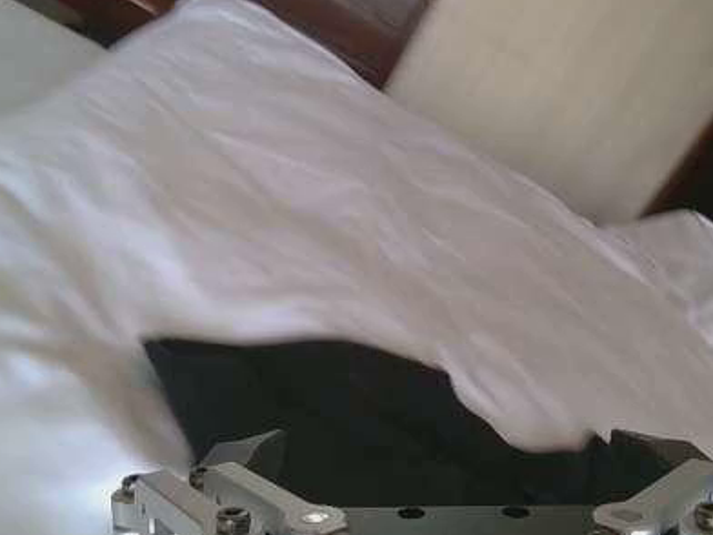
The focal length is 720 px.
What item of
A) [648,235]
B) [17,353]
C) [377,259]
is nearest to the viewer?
[17,353]

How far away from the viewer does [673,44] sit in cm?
331.3

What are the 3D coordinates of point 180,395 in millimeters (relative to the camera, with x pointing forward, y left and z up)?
(346, 82, -61)

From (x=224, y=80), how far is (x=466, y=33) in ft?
8.56

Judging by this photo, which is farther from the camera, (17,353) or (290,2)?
(290,2)

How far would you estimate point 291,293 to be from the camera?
483 millimetres

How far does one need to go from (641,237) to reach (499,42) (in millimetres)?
1940

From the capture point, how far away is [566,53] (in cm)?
333.0

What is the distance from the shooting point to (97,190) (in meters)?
0.48

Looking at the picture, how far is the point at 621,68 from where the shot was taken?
132.10 inches

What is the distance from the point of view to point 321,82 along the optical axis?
119.9cm

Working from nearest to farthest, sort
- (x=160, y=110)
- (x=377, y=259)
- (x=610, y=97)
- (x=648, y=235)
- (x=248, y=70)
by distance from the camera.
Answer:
(x=377, y=259) < (x=160, y=110) < (x=248, y=70) < (x=648, y=235) < (x=610, y=97)

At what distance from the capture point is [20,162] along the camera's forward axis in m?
0.47

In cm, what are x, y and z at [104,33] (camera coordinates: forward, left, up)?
(277.8, 93.7, 87.5)

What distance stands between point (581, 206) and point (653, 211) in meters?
0.37

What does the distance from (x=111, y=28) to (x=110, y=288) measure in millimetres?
2725

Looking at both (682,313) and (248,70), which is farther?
(682,313)

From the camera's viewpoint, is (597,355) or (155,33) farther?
(155,33)

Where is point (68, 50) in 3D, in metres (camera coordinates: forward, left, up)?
(1.277, 0.492, 0.373)

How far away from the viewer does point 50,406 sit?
0.997ft

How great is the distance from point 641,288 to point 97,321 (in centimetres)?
95.6

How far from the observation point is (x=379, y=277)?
59.6 centimetres

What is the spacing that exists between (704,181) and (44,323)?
3.65 meters
